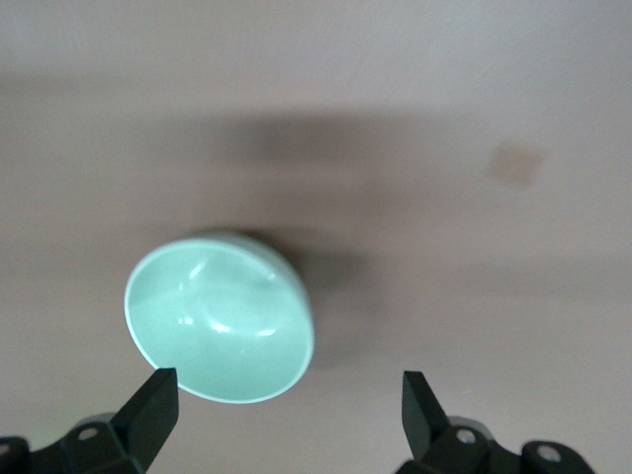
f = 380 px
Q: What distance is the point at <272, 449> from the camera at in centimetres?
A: 38.3 centimetres
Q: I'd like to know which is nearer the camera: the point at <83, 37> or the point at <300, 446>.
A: the point at <83, 37>
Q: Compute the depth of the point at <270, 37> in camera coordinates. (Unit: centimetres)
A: 23.2 centimetres
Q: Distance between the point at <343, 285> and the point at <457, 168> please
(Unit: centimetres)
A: 11.8 centimetres
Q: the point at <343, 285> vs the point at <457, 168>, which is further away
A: the point at <343, 285>
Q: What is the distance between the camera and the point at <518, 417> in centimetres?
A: 32.2 centimetres
